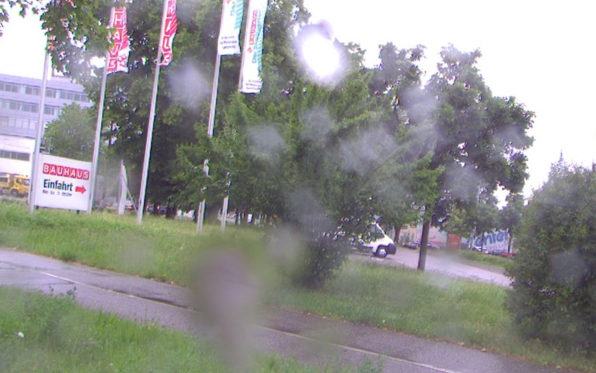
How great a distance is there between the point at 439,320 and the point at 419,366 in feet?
11.5

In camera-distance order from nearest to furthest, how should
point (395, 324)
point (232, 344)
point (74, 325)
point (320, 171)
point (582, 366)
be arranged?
point (74, 325) < point (232, 344) < point (582, 366) < point (395, 324) < point (320, 171)

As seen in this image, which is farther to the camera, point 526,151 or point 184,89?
point 184,89

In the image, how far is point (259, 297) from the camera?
11.6 meters

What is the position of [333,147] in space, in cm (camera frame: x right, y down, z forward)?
(65, -66, 1170)

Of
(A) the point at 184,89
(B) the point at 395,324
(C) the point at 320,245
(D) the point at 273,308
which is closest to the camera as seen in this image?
(B) the point at 395,324

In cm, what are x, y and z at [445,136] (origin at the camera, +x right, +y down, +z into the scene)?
(415, -135, 1785)

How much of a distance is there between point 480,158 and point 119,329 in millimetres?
13590

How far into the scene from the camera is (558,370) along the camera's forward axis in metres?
8.10

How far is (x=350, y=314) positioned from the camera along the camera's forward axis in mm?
10568

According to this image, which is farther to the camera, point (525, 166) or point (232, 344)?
point (525, 166)

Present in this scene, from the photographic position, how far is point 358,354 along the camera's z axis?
7.80 meters

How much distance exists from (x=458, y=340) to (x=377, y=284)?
5.76 meters

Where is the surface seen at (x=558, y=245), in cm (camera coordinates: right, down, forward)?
(387, 83, 916)

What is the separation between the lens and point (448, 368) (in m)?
7.51

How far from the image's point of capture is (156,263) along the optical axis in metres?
15.0

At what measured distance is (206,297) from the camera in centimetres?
1165

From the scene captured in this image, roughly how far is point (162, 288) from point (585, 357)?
7558mm

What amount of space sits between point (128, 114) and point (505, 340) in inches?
1815

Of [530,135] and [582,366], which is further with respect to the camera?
[530,135]

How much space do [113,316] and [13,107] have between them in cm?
267

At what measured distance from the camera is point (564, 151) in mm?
10413

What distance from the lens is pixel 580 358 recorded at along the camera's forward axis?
28.6ft
